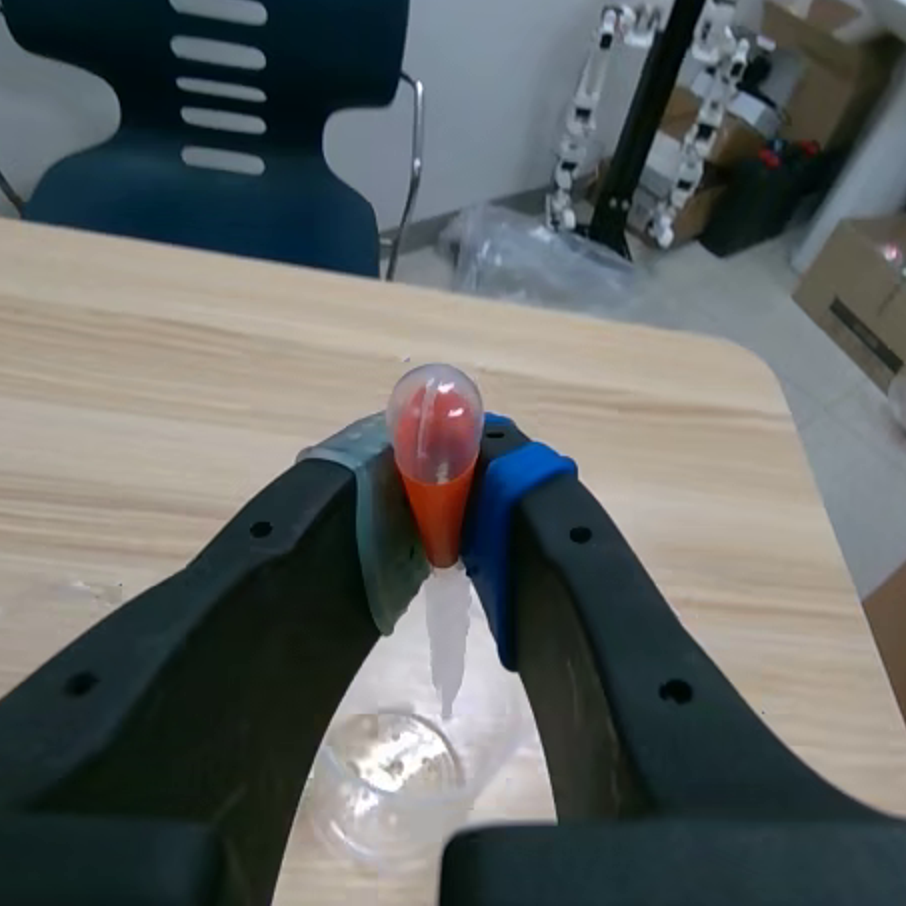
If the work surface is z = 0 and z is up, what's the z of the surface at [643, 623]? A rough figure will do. Its height is 28 centimetres.
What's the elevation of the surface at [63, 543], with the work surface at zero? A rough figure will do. Its height is 0 centimetres.
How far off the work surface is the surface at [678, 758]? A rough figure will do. Its height is 29 centimetres.
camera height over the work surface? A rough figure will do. It's 34 centimetres up.
